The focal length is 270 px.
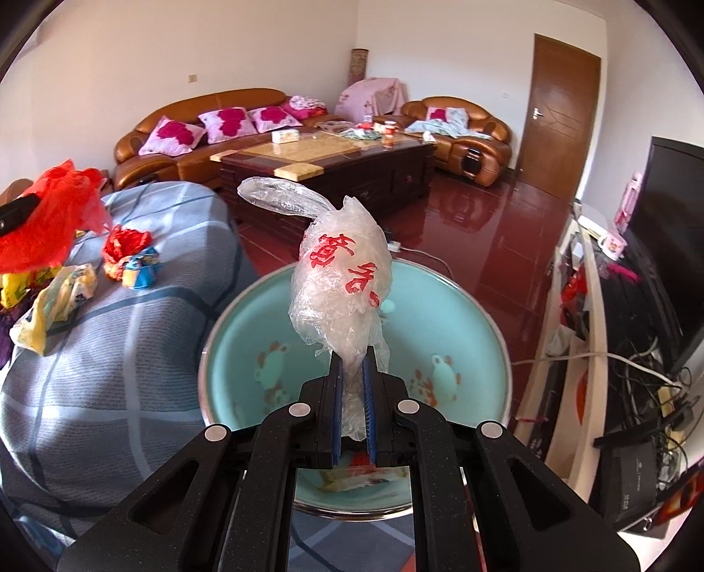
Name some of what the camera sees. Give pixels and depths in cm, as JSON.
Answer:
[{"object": "teal enamel basin", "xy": [467, 317], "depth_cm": 21.0}, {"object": "coffee table", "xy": [335, 163], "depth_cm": 102.7}, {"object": "red floor", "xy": [497, 238], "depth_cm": 153.0}]

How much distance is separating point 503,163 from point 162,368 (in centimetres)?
283.2

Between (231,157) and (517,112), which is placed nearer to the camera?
(231,157)

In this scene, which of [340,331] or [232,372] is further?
[232,372]

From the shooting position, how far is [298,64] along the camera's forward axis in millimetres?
2475

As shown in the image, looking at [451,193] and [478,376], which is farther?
[451,193]

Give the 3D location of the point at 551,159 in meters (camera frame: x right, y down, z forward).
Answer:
(2.454, -1.571, 2.318)

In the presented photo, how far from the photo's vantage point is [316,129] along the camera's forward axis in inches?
67.00

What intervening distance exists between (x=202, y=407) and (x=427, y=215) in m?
1.73

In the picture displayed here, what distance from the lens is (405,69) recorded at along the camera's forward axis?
273.7cm

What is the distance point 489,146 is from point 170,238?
2535mm

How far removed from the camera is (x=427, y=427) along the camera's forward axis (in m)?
0.07

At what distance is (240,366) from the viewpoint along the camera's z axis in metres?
0.20

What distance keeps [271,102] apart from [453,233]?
2.25 metres

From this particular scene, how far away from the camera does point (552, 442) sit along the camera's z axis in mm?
362

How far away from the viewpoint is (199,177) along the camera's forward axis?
5.331 feet

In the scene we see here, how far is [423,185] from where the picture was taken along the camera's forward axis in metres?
1.73

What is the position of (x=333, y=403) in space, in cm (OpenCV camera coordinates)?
(-0.5, 3.6, 8.2)
